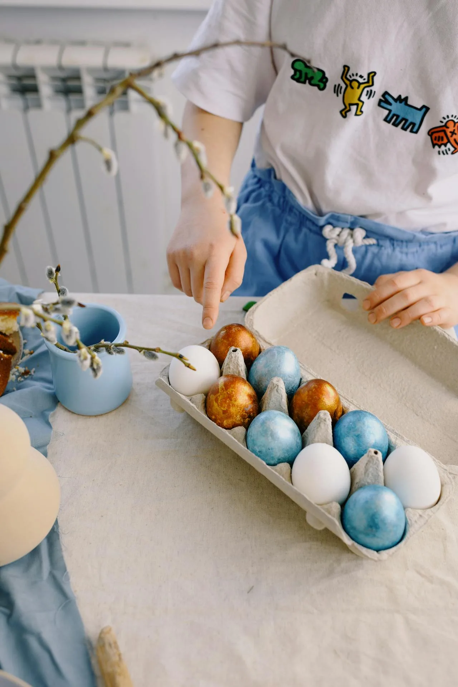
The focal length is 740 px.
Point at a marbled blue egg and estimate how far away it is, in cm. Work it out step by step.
Location: (374, 517)
Opposite edges: (356, 491), (393, 545)
Size in the image = sqrt((393 - 356)^2 + (545 - 491)^2) = 65 px
Physical size: about 4.6 cm
Depth = focal length * physical size / size in the image = 740 * 4.6 / 65 = 52.4 cm
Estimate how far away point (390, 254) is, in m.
0.785
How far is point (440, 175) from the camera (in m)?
0.729
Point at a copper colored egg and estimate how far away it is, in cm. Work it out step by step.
Location: (232, 402)
Opposite edges: (225, 375), (238, 427)
Size in the image = sqrt((238 - 225)^2 + (427 - 375)^2) = 54 px
Physical size: about 4.2 cm
Depth = focal length * physical size / size in the image = 740 * 4.2 / 54 = 57.6 cm
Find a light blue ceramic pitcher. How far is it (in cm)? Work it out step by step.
Location: (84, 381)
Opposite edges: (87, 414), (98, 304)
Size in the image = sqrt((98 - 87)^2 + (414 - 304)^2) = 111 px
Physical size: about 9.5 cm
Depth = focal length * physical size / size in the image = 740 * 9.5 / 111 = 63.3 cm
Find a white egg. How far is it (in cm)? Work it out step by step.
Location: (413, 477)
Opposite edges: (395, 448), (430, 507)
Size in the image = sqrt((430 - 395)^2 + (507 - 448)^2) = 69 px
Physical size: about 5.0 cm
Depth = focal length * physical size / size in the image = 740 * 5.0 / 69 = 53.6 cm
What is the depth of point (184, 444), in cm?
62.7
